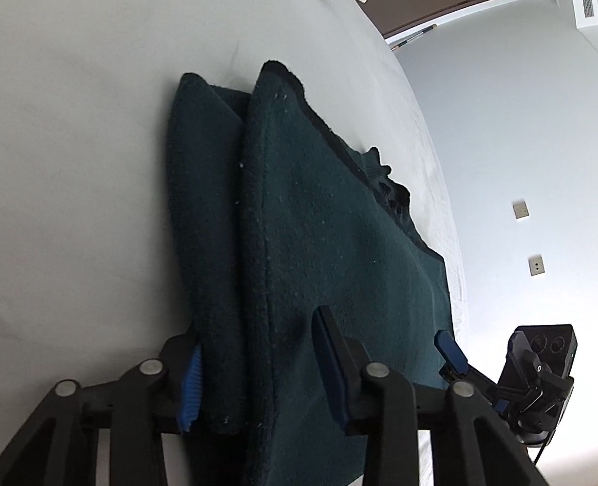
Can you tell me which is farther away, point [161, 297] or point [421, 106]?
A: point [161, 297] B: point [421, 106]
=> B
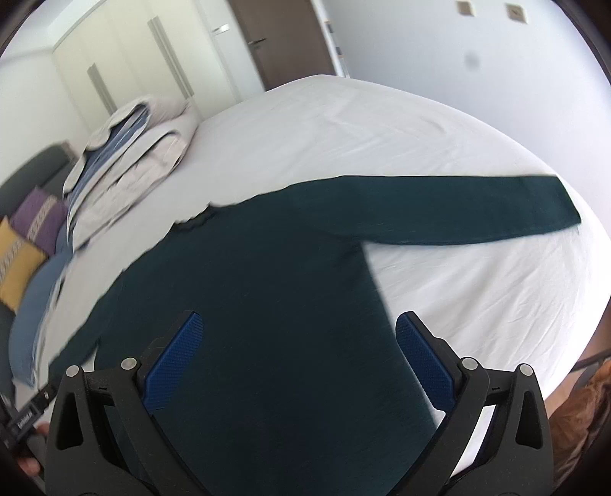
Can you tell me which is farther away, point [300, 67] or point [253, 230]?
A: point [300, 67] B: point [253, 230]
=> A
